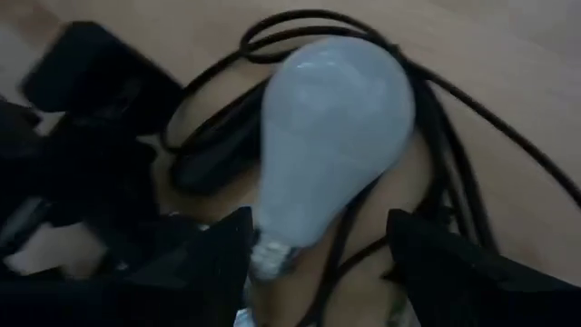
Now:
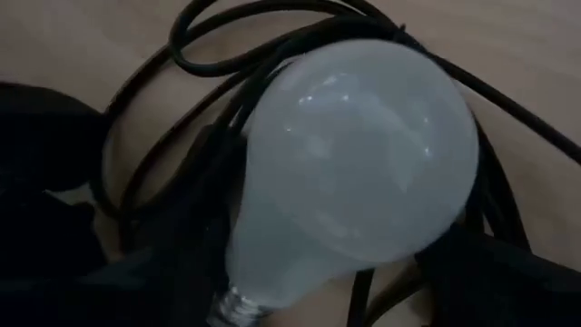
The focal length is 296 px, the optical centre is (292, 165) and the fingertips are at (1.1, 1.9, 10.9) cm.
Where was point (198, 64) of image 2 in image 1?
[255, 55]
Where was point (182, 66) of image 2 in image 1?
[246, 56]
